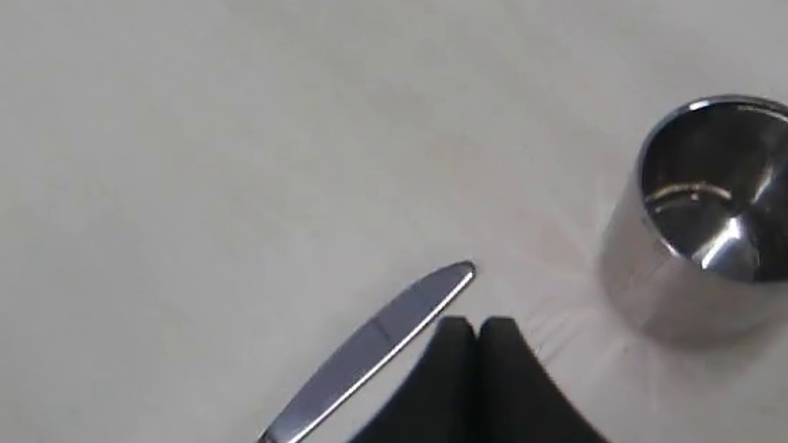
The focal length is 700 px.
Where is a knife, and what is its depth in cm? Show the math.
Pixel: (375, 343)
Opposite edges: (289, 402), (314, 428)
Apparent span = sqrt((314 - 289)^2 + (428 - 402)^2) = 36 px
Physical span ≈ 1.3 cm
Depth = focal length * physical span / apparent span = 700 * 1.3 / 36 = 25.3 cm
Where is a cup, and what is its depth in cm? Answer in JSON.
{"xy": [732, 213], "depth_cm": 28.8}
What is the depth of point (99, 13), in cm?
34.8
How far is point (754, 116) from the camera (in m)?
0.246
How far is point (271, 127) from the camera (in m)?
0.318
